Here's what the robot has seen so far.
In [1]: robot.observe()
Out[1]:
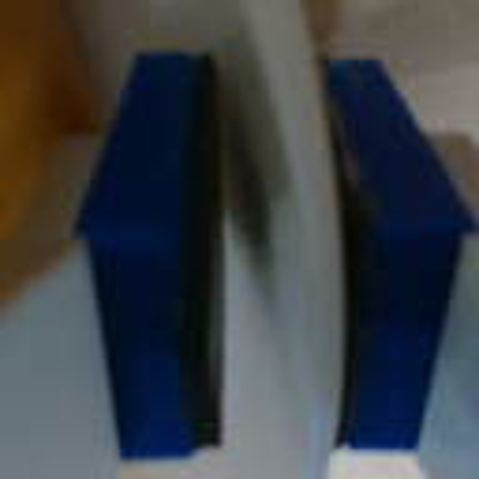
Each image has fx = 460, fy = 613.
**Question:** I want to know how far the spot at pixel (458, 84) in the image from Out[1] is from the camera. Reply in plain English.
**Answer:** I'd say 9.4 cm.

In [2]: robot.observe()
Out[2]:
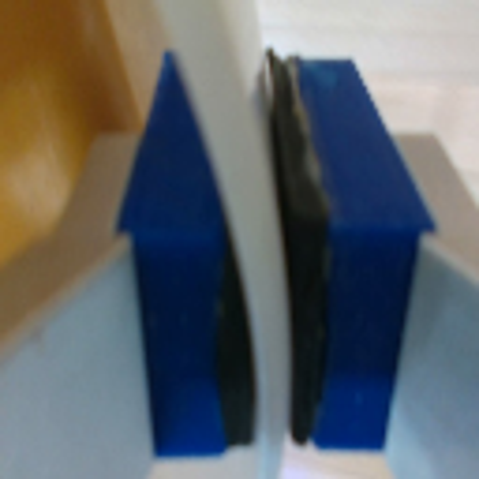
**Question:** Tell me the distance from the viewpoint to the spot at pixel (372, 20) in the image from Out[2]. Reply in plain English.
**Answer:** Its depth is about 24.4 cm.

